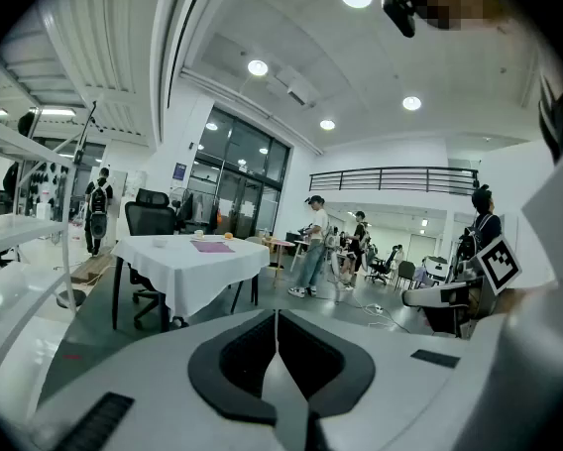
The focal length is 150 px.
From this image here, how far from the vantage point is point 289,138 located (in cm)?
595.0

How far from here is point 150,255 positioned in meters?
0.589

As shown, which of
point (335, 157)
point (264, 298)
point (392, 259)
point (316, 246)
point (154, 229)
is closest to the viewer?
point (154, 229)

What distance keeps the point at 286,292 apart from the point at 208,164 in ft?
14.467

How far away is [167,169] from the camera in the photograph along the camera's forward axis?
336.1cm

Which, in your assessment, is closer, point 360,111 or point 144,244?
point 144,244

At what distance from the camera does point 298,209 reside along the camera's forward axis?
265.17 inches

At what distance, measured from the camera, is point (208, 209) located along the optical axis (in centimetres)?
442.2

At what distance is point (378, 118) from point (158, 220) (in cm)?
640.0

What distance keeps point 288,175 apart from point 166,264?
610.3 cm

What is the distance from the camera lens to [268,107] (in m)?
4.649

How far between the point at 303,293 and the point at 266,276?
91.9cm

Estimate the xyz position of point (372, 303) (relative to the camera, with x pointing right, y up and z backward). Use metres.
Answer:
(1.673, -1.413, -2.292)

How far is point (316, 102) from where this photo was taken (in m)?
4.313

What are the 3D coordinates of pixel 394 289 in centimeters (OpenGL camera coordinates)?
(304.9, -169.6, -327.9)

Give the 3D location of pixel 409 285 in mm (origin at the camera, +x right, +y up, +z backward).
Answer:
(3703, -1682, -3335)

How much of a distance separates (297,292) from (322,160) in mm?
6339

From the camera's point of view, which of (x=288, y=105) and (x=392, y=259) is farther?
(x=288, y=105)

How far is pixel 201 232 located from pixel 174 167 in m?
3.609

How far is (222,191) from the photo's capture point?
477.5 centimetres

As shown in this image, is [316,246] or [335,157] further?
[335,157]

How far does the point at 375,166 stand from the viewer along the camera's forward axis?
4765mm

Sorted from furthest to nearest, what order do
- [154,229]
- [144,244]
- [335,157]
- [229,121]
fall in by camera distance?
[335,157] → [229,121] → [154,229] → [144,244]
